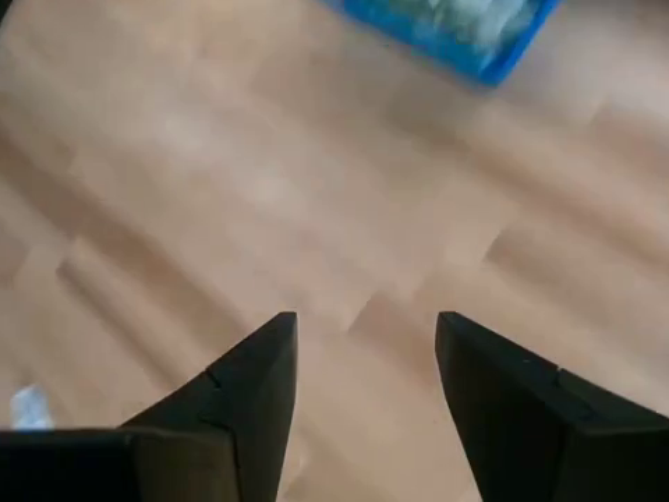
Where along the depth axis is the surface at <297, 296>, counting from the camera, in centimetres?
32.5cm
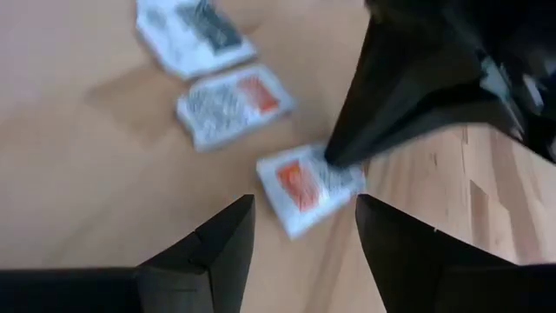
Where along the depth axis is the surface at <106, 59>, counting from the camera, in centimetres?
11.1cm
